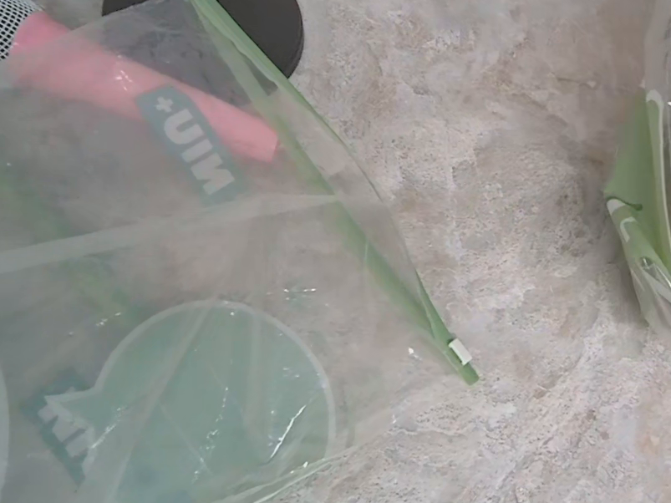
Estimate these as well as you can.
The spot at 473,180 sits 352 millimetres from the camera.
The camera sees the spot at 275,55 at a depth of 361 millimetres.
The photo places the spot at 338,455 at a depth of 296 millimetres.
